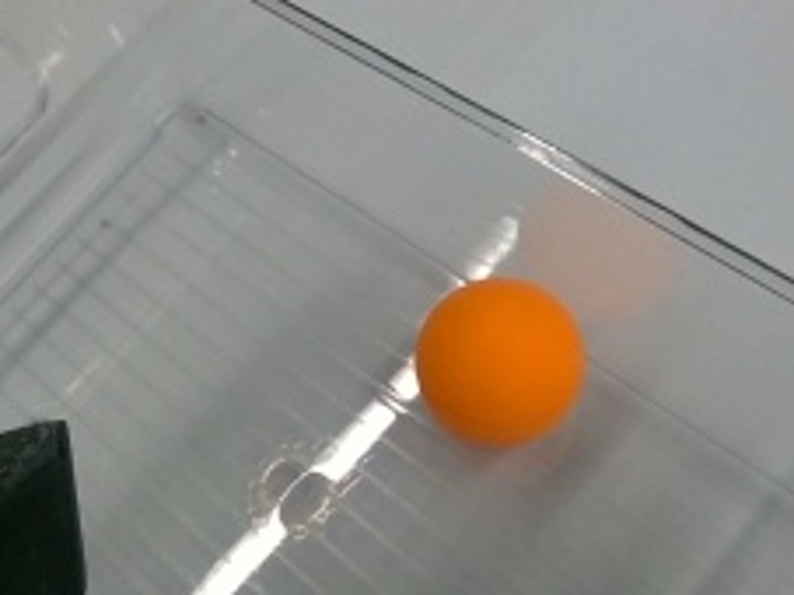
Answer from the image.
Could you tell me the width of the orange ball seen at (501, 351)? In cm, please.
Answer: 3.9 cm
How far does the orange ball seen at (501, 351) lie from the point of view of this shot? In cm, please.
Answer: 17.3 cm
